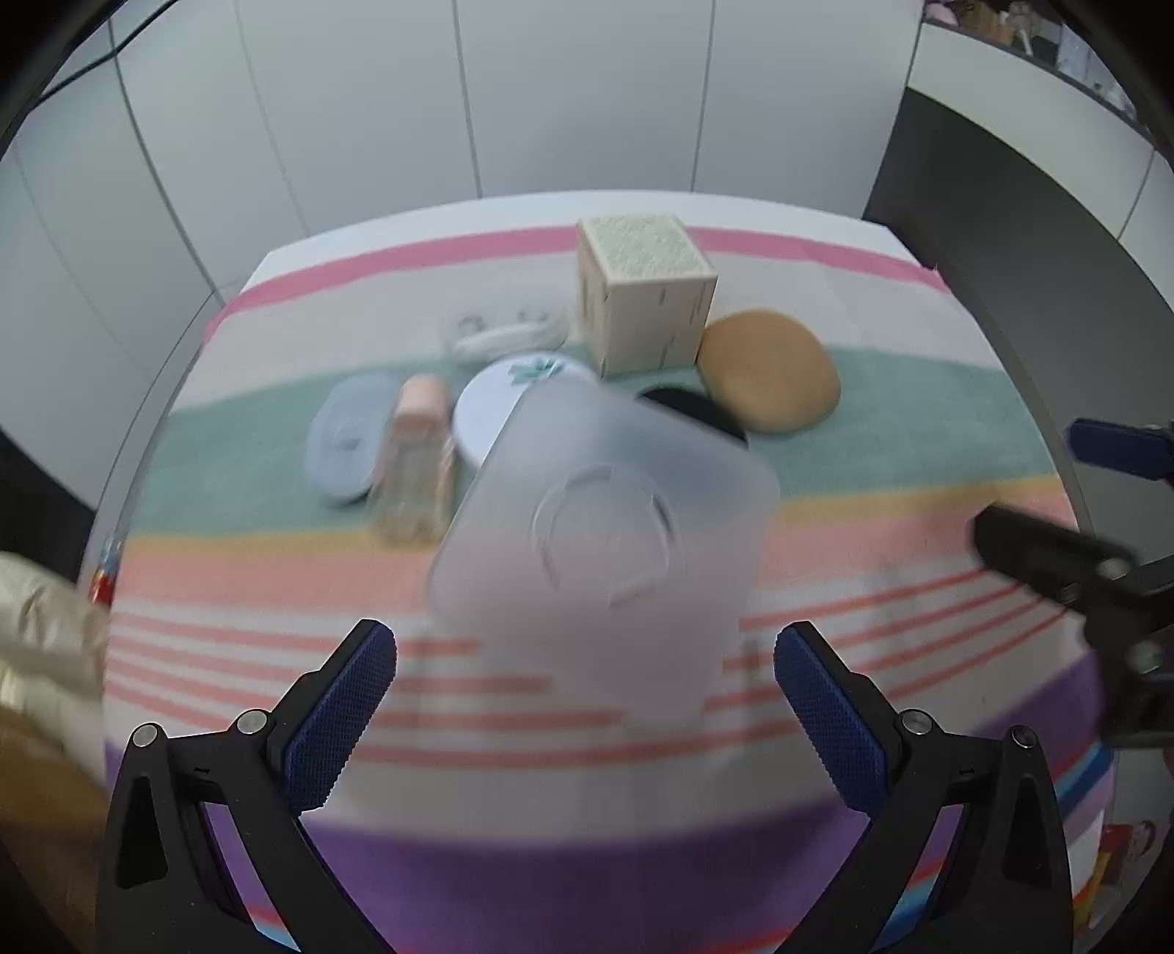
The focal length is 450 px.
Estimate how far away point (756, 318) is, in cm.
18.1
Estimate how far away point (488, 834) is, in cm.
10.5
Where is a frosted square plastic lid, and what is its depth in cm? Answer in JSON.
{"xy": [601, 555], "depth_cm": 11.2}
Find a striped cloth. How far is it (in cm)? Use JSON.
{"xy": [503, 813], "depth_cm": 10.8}
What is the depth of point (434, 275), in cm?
22.0
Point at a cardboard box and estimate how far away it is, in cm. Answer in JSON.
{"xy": [646, 279], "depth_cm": 13.9}
